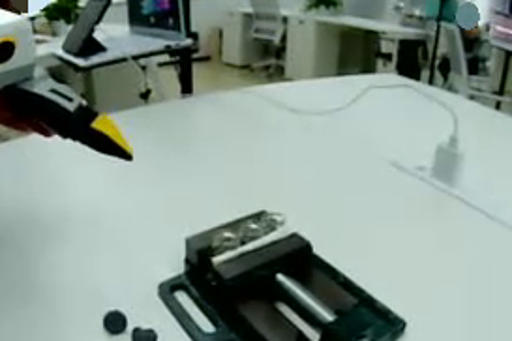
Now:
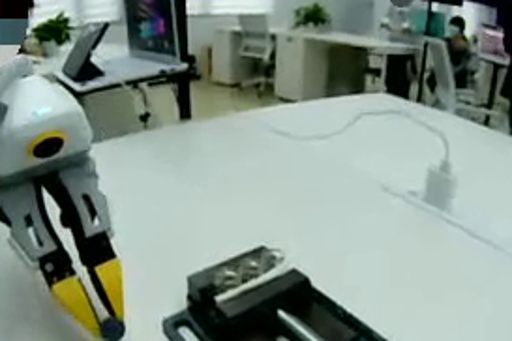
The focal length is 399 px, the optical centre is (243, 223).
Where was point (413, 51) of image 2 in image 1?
[425, 36]
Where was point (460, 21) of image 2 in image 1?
[473, 8]
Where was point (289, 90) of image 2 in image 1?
[299, 72]
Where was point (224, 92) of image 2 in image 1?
[232, 73]
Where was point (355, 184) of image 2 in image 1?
[361, 157]
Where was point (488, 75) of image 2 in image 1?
[500, 63]
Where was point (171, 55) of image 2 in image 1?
[176, 31]
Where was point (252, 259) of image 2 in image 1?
[252, 222]
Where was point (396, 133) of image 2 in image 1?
[405, 112]
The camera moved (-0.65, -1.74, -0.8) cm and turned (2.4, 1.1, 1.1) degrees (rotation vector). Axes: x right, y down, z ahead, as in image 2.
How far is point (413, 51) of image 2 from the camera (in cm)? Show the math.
Same point in image 1: (425, 36)
Lens distortion: too large to triangulate
Depth ≈ 353.9 cm
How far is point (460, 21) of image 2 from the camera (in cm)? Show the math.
Same point in image 1: (473, 8)
Lens distortion: too large to triangulate
Depth ≈ 300.7 cm
